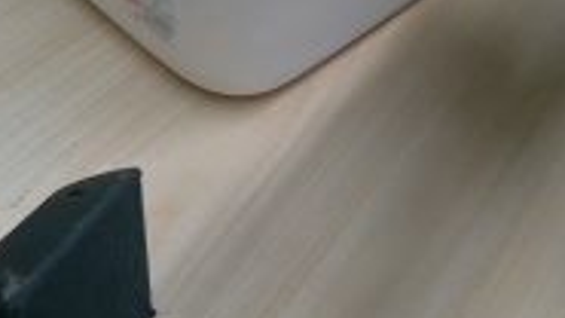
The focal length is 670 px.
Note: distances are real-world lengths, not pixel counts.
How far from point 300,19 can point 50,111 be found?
0.097 metres

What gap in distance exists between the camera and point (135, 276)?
0.098m

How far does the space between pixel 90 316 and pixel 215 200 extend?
0.501ft

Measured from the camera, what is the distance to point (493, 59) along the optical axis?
0.971 ft

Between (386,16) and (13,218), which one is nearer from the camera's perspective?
(13,218)

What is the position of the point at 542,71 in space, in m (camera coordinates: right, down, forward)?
(0.120, -0.040, 0.296)

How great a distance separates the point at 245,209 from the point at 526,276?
0.104 m

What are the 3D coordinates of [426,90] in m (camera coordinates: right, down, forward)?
(0.062, -0.029, 0.280)

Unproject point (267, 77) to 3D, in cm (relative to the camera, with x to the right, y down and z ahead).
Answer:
(-0.5, -3.0, 24.8)

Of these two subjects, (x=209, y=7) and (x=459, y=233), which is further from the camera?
(x=459, y=233)

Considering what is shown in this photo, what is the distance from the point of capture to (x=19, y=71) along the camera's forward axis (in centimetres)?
25.8

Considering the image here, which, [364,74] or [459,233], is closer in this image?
[459,233]

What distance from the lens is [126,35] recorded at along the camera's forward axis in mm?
275

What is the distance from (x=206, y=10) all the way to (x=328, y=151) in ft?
0.237

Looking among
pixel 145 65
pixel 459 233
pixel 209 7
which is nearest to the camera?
pixel 209 7

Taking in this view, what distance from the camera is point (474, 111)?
0.276 meters

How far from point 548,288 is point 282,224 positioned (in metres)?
0.098

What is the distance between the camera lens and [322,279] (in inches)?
8.78

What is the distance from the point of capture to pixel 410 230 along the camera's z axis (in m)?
0.238

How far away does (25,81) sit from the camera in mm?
256

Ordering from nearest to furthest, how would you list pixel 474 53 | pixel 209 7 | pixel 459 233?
1. pixel 209 7
2. pixel 459 233
3. pixel 474 53

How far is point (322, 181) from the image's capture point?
0.246 m

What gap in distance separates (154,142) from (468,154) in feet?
0.402
